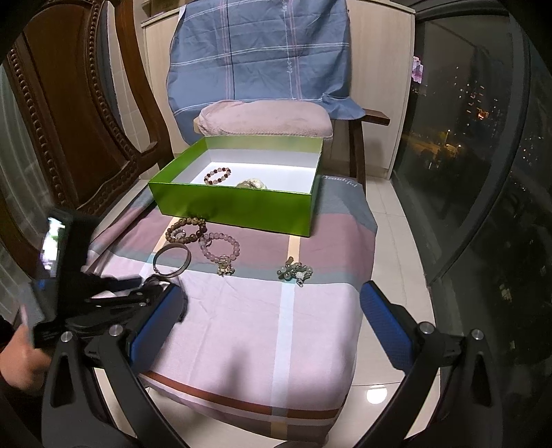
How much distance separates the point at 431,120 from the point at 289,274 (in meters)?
1.00

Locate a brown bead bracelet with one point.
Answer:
(186,229)

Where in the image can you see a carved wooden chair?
(69, 121)

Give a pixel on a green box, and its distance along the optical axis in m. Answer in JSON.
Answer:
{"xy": [238, 207], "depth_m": 0.289}

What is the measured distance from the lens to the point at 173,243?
29.6 centimetres

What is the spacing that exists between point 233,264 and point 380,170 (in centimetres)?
119.7

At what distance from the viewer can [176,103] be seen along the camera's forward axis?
0.85m

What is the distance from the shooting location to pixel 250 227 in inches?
12.23

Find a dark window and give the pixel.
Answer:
(483, 138)

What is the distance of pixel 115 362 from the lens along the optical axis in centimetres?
4.3

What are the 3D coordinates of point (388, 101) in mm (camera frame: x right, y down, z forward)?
(611, -645, 862)

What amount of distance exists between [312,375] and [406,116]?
1.27m

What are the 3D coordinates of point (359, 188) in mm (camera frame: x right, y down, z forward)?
(175, -72, 401)

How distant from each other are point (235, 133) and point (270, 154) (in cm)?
10.6

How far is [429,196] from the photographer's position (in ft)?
2.48

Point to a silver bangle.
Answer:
[171, 259]

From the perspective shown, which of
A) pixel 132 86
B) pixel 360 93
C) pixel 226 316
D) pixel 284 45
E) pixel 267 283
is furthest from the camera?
pixel 360 93

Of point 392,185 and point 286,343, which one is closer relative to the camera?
point 286,343

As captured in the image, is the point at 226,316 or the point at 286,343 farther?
the point at 226,316

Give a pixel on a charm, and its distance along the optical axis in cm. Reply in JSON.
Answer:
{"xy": [221, 248], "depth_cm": 29.0}

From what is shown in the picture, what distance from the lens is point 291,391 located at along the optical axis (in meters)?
0.15

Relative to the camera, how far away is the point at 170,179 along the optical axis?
36.6 cm

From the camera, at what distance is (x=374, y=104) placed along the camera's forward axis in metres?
0.90
